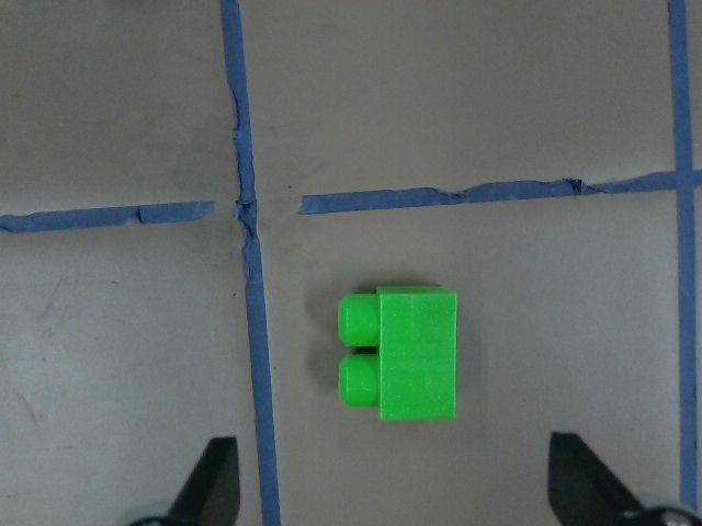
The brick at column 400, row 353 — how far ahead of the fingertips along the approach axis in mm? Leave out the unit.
86
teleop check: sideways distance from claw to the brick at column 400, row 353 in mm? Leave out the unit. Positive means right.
+11
